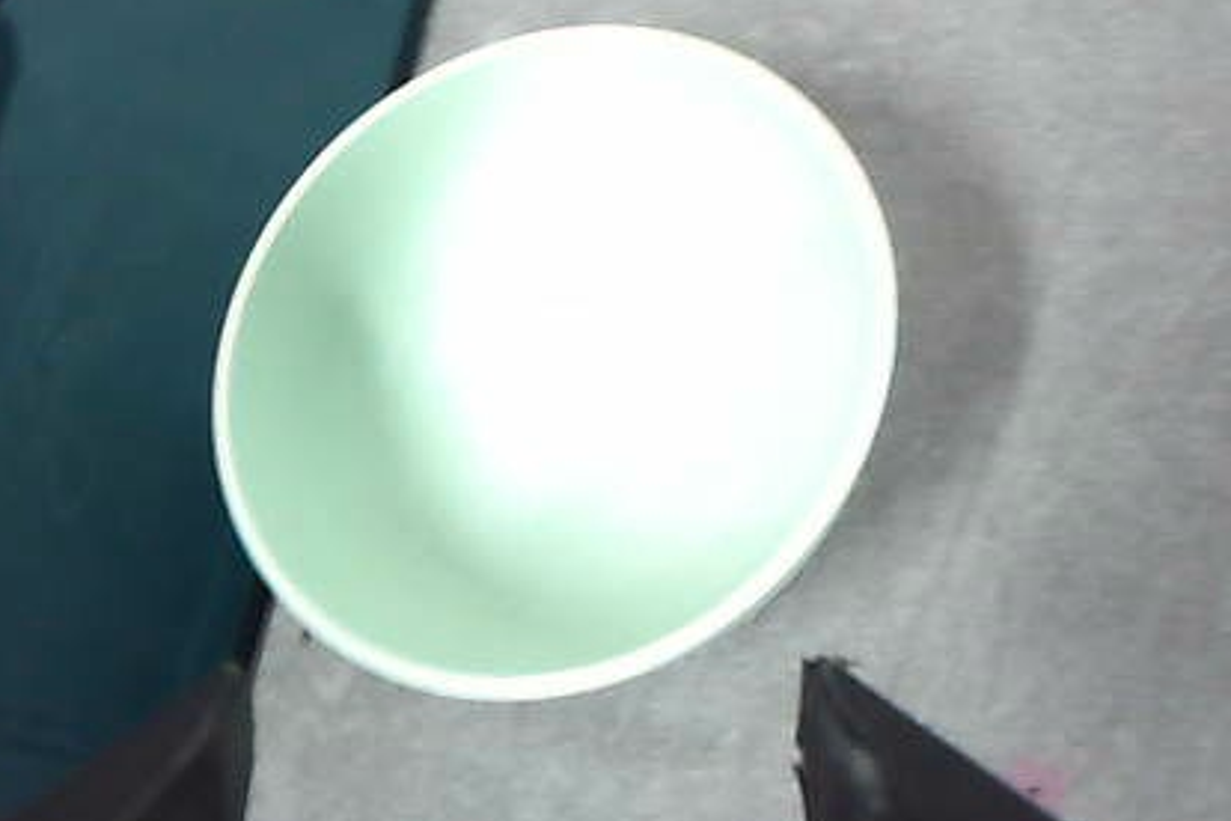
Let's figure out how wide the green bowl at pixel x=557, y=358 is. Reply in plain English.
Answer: Measured across, the green bowl at pixel x=557, y=358 comes to 0.137 meters.
